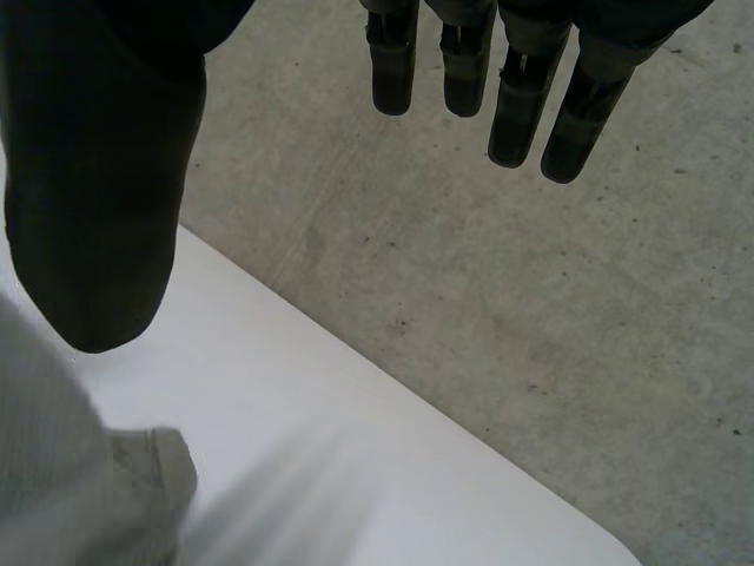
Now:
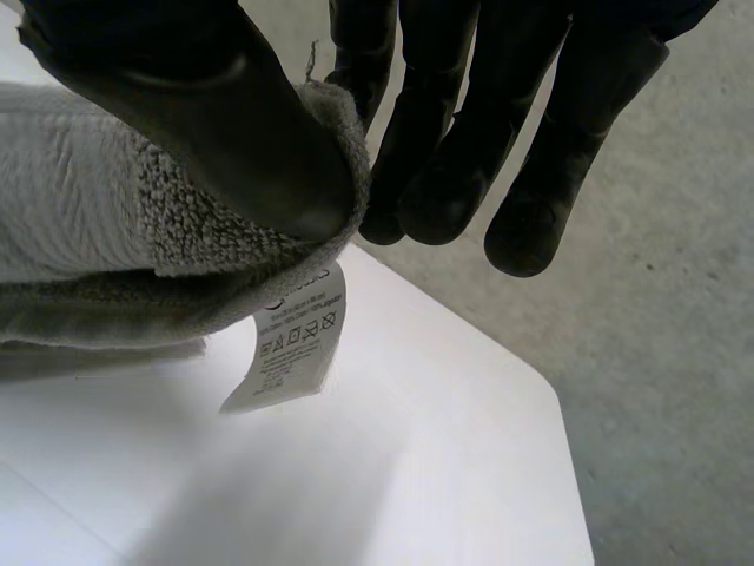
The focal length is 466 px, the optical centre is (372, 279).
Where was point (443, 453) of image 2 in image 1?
out of view
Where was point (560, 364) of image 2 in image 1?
[643, 534]
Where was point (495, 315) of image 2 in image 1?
[569, 476]
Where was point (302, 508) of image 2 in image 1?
out of view
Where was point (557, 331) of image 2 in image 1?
[638, 497]
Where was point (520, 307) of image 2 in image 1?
[596, 468]
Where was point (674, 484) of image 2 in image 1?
out of view
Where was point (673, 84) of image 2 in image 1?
[743, 254]
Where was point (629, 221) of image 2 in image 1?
[709, 384]
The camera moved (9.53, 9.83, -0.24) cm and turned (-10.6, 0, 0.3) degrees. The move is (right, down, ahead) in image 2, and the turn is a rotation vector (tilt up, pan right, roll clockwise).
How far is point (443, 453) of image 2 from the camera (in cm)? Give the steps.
Same point in image 1: out of view, so can't triangulate
Estimated depth ≈ 39.4 cm
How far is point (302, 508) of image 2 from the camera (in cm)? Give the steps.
Same point in image 1: out of view, so can't triangulate
Estimated depth ≈ 28.2 cm
